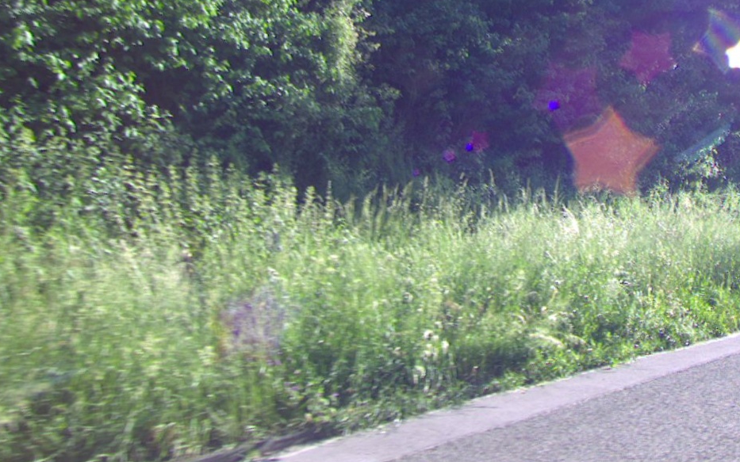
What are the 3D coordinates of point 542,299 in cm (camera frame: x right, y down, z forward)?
(161, 61, 736)

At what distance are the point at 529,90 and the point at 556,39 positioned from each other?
2231mm

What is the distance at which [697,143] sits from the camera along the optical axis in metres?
17.7

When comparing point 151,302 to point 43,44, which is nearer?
point 151,302

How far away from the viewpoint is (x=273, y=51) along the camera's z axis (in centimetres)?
993

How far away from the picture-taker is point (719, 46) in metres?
19.0

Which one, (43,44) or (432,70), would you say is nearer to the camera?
(43,44)

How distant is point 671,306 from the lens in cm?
853

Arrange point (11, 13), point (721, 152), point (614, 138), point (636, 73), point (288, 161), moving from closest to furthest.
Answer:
point (11, 13)
point (288, 161)
point (614, 138)
point (636, 73)
point (721, 152)

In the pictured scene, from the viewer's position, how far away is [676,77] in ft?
58.8

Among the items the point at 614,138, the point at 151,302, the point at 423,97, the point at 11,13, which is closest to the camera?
the point at 151,302

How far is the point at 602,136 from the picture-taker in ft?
48.7

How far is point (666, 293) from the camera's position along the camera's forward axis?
849cm

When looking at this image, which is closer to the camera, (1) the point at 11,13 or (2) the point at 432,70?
(1) the point at 11,13

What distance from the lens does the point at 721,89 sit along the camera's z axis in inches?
785

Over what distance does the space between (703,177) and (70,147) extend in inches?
542

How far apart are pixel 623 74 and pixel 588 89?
0.69 meters

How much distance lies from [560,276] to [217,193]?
373cm

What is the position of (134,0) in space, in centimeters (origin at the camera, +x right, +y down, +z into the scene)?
(-269, -253, 887)

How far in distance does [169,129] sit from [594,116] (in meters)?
8.70

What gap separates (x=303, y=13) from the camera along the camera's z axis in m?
10.2

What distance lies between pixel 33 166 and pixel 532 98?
28.2 ft

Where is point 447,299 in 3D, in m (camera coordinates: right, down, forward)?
(0.73, 0.62, 7.46)
